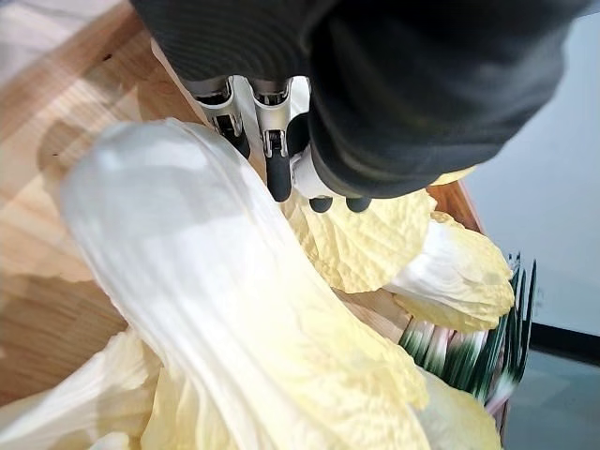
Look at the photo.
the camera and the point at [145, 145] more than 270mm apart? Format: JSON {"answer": false}
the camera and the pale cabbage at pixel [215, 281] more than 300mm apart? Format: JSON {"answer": false}
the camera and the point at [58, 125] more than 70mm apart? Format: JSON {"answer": true}
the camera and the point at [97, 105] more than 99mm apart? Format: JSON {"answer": true}
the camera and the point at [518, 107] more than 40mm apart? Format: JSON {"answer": true}
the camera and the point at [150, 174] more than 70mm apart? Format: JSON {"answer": true}
